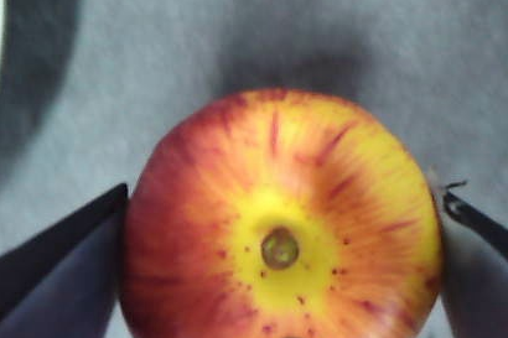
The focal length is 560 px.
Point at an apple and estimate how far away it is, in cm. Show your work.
Location: (281, 224)
Endpoints: (124, 240), (440, 240)
Size in the image = 440 - 124 = 316 px
Physical size ~ 6.3 cm
Distance = focal length * physical size / size in the image = 560 * 6.3 / 316 = 11.2 cm
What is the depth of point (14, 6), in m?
0.176
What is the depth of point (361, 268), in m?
0.105
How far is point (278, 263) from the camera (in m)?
0.104
